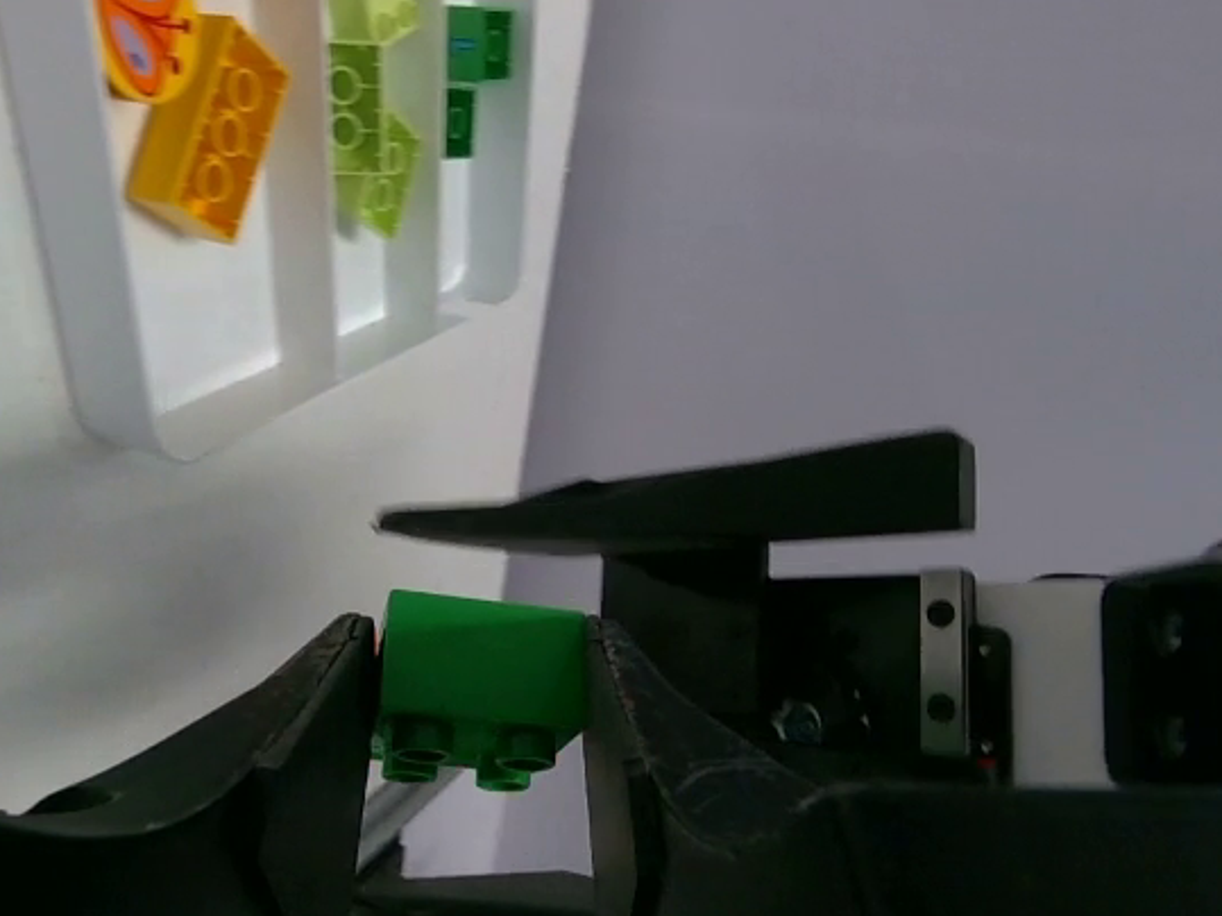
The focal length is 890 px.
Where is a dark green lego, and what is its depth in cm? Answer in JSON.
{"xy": [486, 676], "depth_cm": 13.8}
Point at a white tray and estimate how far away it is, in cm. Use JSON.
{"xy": [193, 341], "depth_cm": 33.4}
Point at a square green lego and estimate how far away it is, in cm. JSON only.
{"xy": [354, 80], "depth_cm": 33.3}
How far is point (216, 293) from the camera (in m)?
0.337
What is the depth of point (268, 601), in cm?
42.5
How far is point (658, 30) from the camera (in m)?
0.601
